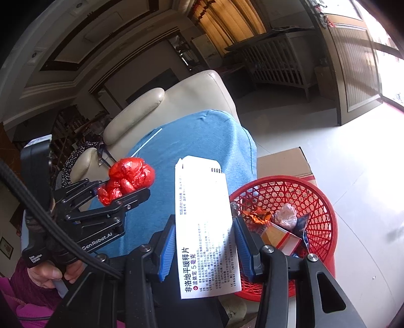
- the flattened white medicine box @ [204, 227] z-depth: 11 centimeters
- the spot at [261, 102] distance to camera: 191 centimeters
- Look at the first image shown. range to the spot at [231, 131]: 42 centimeters
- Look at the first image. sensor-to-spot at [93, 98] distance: 357 centimeters
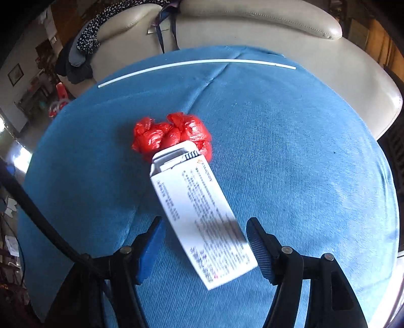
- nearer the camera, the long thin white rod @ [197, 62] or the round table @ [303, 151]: the round table
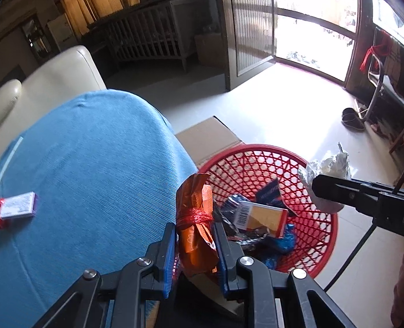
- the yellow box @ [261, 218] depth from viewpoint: 25 centimeters
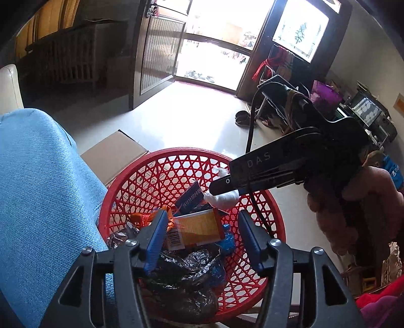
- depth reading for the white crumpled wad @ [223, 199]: 19 centimeters
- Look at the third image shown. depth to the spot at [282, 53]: 181 centimeters
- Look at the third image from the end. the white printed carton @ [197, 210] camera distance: 11 centimeters
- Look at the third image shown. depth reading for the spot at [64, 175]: 25 centimeters
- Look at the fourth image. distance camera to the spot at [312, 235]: 85 centimeters
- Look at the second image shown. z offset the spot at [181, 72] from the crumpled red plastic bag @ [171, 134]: 15 centimeters
